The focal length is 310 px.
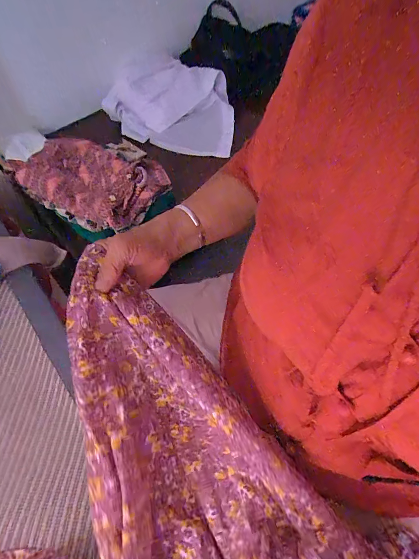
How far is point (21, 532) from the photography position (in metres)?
0.351

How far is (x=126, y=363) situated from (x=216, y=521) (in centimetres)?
20.4

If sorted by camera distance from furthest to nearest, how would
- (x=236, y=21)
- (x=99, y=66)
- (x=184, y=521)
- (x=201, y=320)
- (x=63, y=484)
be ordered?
(x=236, y=21), (x=99, y=66), (x=201, y=320), (x=63, y=484), (x=184, y=521)

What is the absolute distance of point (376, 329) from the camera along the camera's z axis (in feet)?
0.671

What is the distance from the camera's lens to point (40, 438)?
0.405 metres

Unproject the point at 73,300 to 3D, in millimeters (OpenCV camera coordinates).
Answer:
(-143, 22, 324)

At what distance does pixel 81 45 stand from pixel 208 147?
43.7 centimetres

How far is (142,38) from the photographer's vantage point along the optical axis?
53.5 cm

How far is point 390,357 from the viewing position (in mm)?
201

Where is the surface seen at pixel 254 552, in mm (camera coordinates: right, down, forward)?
(45, 277, 313)

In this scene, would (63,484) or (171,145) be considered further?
(171,145)

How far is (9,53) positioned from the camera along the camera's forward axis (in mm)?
521

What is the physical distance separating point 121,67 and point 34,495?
27.49 inches

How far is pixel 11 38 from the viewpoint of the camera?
0.463 m

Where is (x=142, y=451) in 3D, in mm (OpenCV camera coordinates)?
(-77, 200, 357)

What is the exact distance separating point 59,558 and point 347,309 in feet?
1.319

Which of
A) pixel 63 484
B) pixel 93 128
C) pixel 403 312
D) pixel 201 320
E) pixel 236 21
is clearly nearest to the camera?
pixel 403 312

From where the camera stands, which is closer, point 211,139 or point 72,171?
point 72,171

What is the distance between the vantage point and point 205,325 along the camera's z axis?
497 mm

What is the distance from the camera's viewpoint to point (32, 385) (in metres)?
0.434

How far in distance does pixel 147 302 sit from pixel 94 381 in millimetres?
102

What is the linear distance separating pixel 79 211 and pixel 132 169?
0.420ft

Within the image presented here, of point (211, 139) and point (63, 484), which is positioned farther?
point (211, 139)
